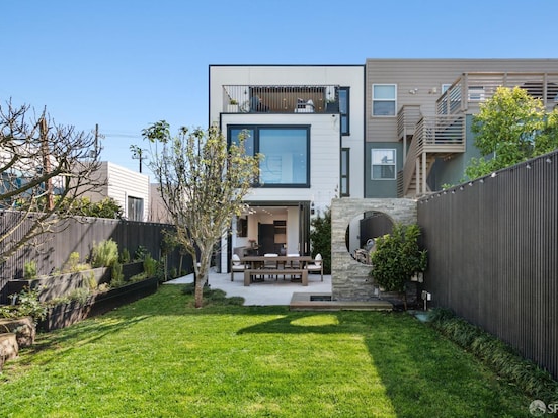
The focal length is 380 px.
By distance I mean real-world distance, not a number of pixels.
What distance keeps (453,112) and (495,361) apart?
10.9 meters

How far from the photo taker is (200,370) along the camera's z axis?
433 centimetres

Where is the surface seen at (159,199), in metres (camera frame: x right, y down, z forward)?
(-7.41, -0.57, 23.60)

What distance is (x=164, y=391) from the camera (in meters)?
3.77

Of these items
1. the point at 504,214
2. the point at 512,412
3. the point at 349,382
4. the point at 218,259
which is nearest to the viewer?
the point at 512,412

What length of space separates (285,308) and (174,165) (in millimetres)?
3974

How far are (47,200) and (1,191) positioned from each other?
40.7 inches

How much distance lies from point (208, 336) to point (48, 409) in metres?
2.56

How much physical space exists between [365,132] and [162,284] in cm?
989

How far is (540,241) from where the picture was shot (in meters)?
3.97

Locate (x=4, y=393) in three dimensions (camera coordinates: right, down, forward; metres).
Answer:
(-2.72, 1.83, 3.75)

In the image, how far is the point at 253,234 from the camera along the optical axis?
18.1m

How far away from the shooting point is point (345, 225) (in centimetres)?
871

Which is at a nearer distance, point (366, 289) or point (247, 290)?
point (366, 289)

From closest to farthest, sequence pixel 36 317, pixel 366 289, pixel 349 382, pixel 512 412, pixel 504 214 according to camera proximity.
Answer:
1. pixel 512 412
2. pixel 349 382
3. pixel 504 214
4. pixel 36 317
5. pixel 366 289

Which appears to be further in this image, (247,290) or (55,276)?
(247,290)

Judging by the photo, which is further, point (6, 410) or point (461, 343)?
point (461, 343)

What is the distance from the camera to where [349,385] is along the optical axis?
3925mm

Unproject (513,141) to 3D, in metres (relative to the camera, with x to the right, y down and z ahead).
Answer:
(5.33, -1.54, 8.77)

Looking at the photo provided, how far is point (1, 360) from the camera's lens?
4475mm

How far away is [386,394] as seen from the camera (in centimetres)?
370

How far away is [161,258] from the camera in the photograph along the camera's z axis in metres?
12.7

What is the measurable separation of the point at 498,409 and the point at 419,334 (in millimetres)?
2568
